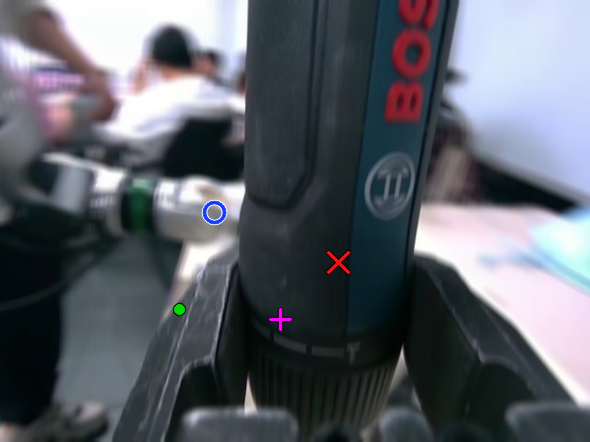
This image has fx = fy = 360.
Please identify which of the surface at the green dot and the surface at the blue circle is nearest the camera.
surface at the green dot
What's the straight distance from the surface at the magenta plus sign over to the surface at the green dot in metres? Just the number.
0.019
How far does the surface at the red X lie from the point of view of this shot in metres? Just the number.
0.066
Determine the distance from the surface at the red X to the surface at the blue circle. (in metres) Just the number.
0.294
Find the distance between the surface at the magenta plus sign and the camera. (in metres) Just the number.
0.071
